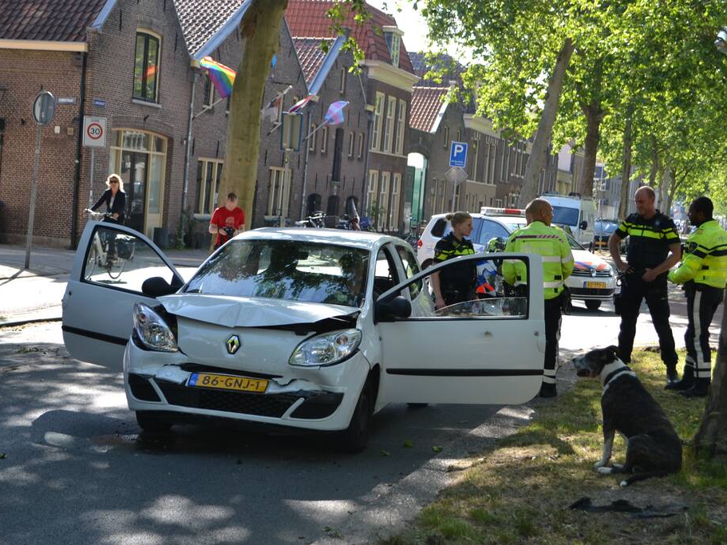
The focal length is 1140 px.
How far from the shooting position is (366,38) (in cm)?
4978

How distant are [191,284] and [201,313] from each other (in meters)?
0.87

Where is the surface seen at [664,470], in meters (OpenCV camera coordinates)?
(1.74, 1.15, 6.55)

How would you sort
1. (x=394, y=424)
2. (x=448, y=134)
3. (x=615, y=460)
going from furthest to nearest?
(x=448, y=134) → (x=394, y=424) → (x=615, y=460)

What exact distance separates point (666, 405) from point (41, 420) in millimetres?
5164

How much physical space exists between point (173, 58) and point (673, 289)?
1584 cm

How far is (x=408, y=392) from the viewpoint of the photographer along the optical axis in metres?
7.78

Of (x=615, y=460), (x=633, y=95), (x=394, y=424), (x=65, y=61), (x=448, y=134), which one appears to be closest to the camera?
(x=615, y=460)

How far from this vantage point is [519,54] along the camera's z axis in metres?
36.7

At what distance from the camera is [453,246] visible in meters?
11.0

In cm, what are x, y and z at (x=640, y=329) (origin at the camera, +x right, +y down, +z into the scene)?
(435, 90, 1777)

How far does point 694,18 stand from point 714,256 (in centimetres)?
1842

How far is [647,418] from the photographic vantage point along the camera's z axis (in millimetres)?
6676

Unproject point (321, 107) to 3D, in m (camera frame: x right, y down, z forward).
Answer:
(-1.62, -6.35, 43.65)

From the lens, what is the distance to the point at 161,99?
3097 centimetres

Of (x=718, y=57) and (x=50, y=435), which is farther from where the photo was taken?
(x=718, y=57)

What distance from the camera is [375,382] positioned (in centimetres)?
763

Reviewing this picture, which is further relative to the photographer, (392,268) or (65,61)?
(65,61)

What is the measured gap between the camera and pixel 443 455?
7665 millimetres

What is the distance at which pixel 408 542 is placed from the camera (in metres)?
5.18

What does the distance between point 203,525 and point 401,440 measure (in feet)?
9.36

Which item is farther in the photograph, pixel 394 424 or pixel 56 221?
pixel 56 221

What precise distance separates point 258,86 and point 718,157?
53942 millimetres
